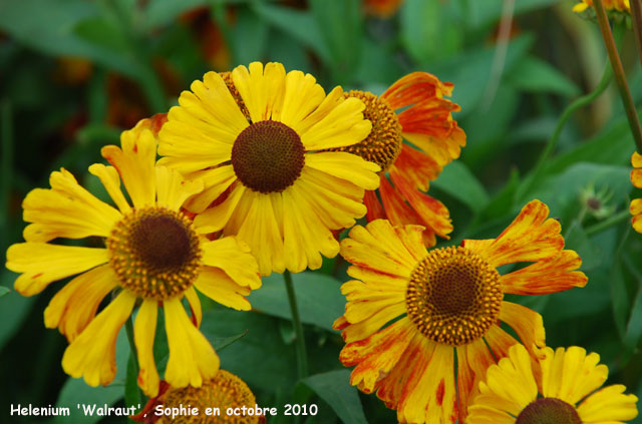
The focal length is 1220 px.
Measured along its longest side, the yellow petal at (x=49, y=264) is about 19 millimetres.
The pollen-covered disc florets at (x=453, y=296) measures 20 millimetres across.
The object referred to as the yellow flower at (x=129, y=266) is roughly 51 millimetres long.
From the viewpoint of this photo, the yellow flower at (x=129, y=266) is 244 millimetres away.
